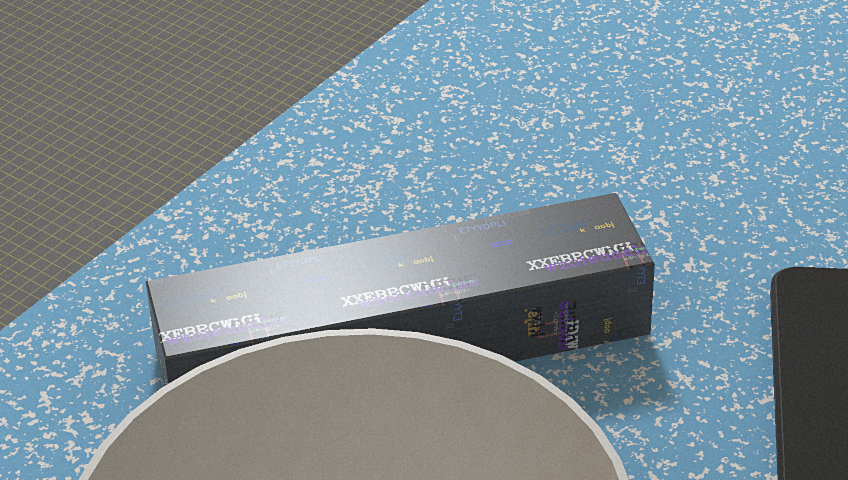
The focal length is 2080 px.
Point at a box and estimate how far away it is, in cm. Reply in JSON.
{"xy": [427, 288], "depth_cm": 76.6}
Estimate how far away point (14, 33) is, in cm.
209.8
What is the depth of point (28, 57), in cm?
206.5
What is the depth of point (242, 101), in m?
2.00
